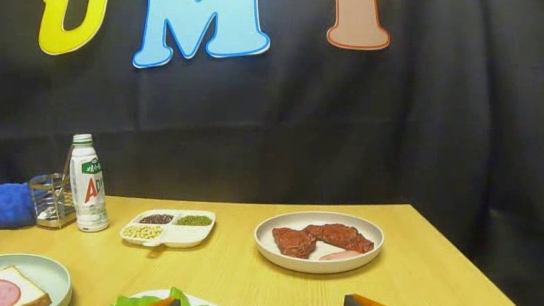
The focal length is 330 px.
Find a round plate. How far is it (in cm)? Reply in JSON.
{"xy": [296, 219], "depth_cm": 53.6}
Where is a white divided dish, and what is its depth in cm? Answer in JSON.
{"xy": [176, 237], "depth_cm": 48.9}
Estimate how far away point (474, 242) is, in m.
0.654
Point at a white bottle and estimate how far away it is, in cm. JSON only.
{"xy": [83, 159], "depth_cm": 51.5}
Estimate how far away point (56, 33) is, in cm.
76.2
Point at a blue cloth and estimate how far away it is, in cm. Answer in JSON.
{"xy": [3, 207], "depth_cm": 51.2}
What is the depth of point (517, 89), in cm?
53.0
